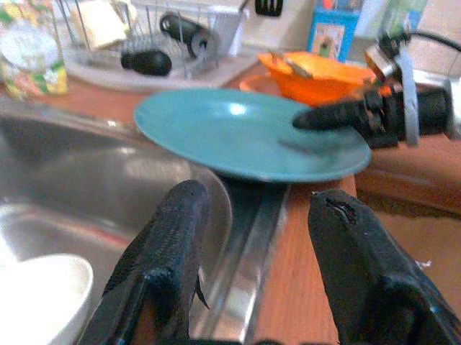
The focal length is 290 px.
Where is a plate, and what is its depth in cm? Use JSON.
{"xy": [238, 133], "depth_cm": 33.7}
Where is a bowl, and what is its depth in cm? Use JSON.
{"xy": [39, 287], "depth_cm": 31.3}
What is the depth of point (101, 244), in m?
0.384
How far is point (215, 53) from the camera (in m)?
0.628
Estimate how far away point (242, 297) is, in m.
0.169
